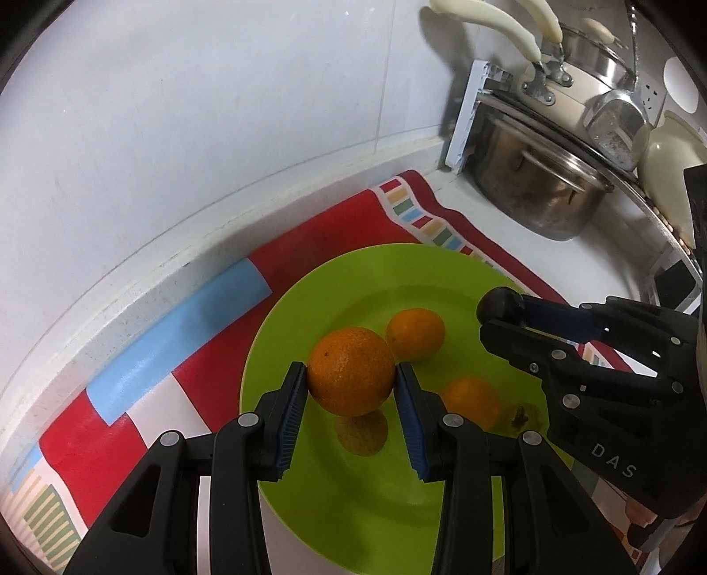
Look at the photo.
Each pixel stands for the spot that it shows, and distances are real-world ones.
Question: Can you estimate how far the point at x=305, y=327 is from the point at x=532, y=212? Roughly is fine.
Answer: About 28 centimeters

Question: Does the point at x=532, y=212 appear deeper in the image than the point at x=551, y=343? Reply YES or NO.
Answer: YES

Question: Need the farther of the point at x=350, y=113 and the point at x=305, y=327 from the camera.
Answer: The point at x=350, y=113

Question: quick q: the point at x=206, y=504 under 5.4 centimeters from the cam? Reply YES or NO.
Answer: NO

Question: Could you estimate how far the point at x=529, y=360 is from the camera? Roughly is fine.
Answer: About 10 centimeters

